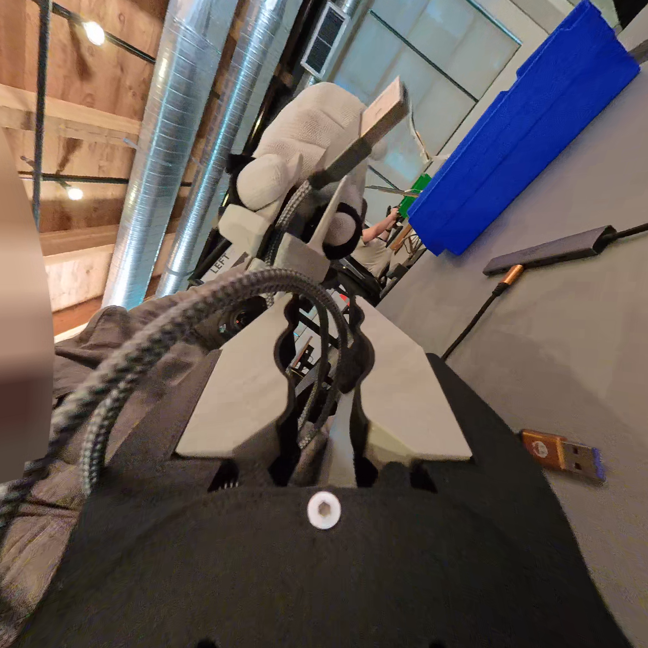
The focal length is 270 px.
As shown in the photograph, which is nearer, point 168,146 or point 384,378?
point 384,378

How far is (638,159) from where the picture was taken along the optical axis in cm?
21.5

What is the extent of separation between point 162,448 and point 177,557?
0.026m

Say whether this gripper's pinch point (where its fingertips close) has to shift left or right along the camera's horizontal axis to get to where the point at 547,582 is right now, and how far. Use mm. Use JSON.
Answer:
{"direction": "right", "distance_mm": 34}

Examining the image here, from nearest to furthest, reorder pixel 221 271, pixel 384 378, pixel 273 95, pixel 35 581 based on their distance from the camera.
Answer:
1. pixel 384 378
2. pixel 35 581
3. pixel 221 271
4. pixel 273 95

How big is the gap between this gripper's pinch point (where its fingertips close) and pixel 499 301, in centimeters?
19.3

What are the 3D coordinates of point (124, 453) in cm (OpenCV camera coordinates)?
(-4.5, 3.0, 6.2)

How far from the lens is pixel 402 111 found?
6.8cm

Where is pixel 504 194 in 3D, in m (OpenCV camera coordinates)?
(0.255, -0.182, 0.384)

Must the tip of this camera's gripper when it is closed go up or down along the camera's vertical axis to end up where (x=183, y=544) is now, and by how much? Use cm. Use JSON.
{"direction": "down", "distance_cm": 5.2}

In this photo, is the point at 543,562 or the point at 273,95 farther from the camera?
the point at 273,95

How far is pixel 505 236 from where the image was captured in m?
0.335

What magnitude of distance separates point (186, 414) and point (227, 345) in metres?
0.029

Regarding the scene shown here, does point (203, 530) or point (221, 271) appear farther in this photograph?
point (221, 271)

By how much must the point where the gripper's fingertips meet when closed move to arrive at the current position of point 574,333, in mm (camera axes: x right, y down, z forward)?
(150, 21, 10)

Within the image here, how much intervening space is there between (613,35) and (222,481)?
540 millimetres

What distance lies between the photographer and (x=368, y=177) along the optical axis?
188.27 inches

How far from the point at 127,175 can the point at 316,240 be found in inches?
160.51

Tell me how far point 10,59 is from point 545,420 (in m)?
3.300

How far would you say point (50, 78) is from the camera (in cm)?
204.5

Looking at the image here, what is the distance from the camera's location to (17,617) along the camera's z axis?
0.191 metres

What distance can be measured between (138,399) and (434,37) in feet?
18.949

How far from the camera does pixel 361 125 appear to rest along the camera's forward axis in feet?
0.250

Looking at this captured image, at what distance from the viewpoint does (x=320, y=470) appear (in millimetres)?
357

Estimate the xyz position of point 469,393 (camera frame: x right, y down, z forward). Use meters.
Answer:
(0.042, 0.020, 0.079)

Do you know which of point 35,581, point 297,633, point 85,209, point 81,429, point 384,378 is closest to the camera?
point 297,633

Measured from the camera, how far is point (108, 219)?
3.285 meters
